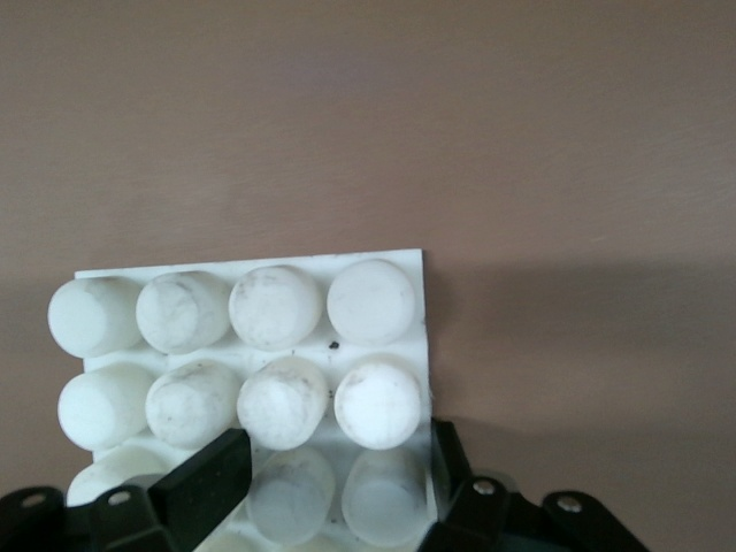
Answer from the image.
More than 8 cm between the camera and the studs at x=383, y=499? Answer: yes
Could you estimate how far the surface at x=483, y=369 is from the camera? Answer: Its depth is about 15.1 cm.
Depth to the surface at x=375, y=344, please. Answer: 13.4 cm.
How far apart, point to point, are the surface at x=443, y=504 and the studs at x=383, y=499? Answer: Approximately 2.2 cm.
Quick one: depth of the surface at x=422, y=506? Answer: Approximately 13.6 cm.
